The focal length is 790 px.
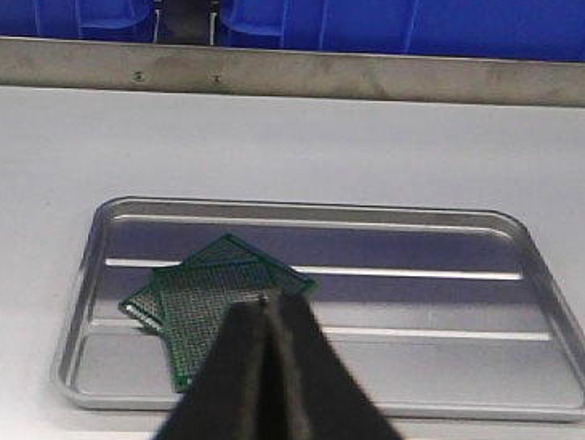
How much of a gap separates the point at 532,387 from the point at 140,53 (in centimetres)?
34.7

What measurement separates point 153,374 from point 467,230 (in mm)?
201

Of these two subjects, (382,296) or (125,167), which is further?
(125,167)

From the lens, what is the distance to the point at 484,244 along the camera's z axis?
443 mm

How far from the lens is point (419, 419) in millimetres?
343

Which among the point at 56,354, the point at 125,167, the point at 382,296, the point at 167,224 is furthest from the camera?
the point at 125,167

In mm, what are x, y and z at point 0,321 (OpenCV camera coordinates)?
(-135, 47, 366)

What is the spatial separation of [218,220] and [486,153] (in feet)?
0.65

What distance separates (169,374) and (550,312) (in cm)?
18.8

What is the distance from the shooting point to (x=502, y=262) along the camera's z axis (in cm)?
43.1

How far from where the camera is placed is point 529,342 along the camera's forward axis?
38.5 centimetres

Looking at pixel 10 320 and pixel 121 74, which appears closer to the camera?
pixel 10 320

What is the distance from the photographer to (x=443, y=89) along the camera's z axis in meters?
0.59

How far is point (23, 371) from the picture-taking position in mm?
343

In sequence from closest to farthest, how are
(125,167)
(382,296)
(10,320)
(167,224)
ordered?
(10,320), (382,296), (167,224), (125,167)

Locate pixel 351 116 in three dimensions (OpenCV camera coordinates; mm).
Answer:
(43, -74, 564)

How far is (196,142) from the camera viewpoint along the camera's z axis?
0.52 m

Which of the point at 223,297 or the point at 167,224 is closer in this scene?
the point at 223,297

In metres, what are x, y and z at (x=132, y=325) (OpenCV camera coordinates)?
(-0.074, 0.048, 0.368)

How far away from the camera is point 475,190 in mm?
495

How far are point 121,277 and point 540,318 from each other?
0.21 metres

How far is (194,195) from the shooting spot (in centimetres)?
46.5

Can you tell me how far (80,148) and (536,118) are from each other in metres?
0.33
